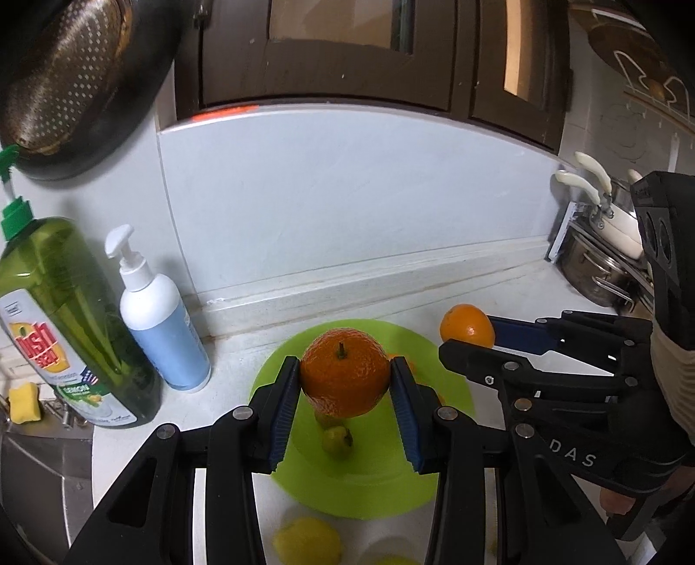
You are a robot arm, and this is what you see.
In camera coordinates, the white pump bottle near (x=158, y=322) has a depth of 17.7 cm.
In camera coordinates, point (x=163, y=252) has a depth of 23.2 cm.
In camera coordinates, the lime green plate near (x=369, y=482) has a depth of 18.6 cm.
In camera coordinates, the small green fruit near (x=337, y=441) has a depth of 19.7 cm.
